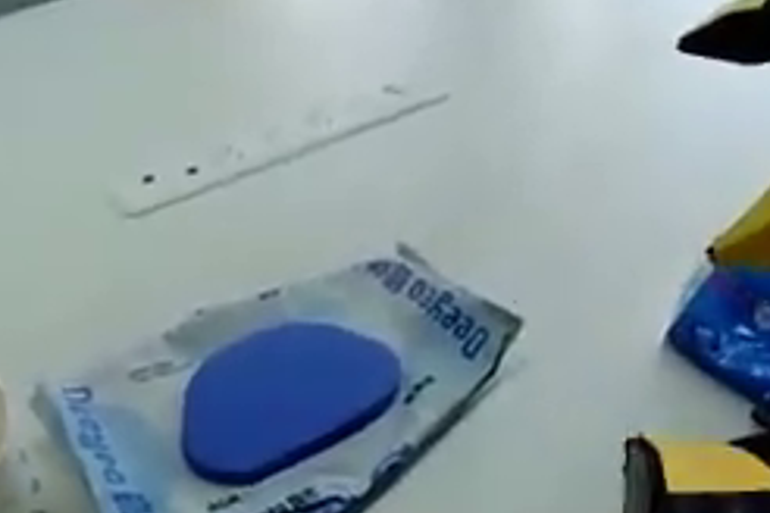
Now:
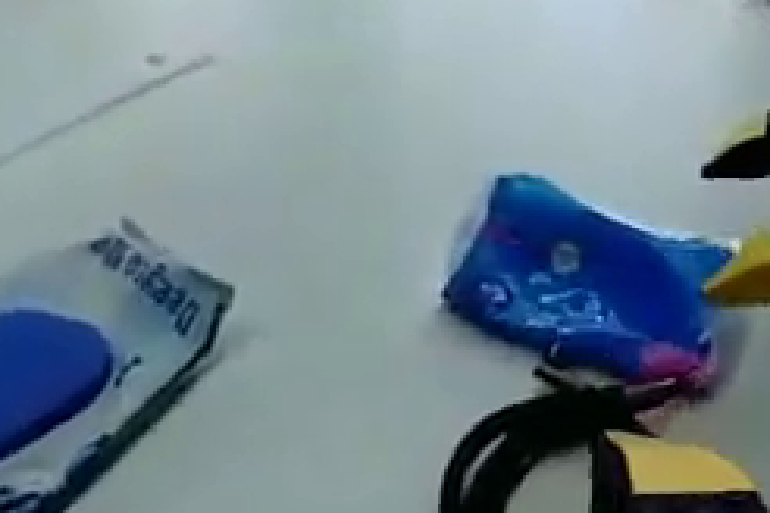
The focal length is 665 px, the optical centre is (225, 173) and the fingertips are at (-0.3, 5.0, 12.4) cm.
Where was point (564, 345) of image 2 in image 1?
out of view
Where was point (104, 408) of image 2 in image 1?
[400, 421]
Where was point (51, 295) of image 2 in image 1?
[336, 311]
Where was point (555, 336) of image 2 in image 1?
[766, 384]
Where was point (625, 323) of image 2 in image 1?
out of view
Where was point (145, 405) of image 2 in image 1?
[439, 421]
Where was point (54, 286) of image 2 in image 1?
[337, 302]
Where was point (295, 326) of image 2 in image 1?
[559, 357]
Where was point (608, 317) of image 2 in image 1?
out of view
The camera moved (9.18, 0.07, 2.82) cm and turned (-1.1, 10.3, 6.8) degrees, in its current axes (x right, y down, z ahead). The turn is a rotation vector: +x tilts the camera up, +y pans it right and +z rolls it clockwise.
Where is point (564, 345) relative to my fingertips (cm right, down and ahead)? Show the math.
In image 1: out of view, so can't triangulate
Depth by eye ~ 25.1 cm
Right of the camera ~ 14.5 cm
Down from the camera ~ 7.4 cm
Offset = (right, down, depth) - fingertips = (14.5, 7.4, 25.1) - (-0.3, 5.0, 12.4) = (14.8, 2.4, 12.7) cm
Between the fingers? no
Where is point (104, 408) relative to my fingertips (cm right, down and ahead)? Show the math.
In image 1: (400, 421)
Lens distortion: too large to triangulate
Depth by eye ~ 26.2 cm
Right of the camera ~ -5.0 cm
Down from the camera ~ 9.8 cm
Offset = (right, down, depth) - fingertips = (-5.0, 9.8, 26.2) - (-0.3, 5.0, 12.4) = (-4.7, 4.8, 13.8) cm
Between the fingers? no
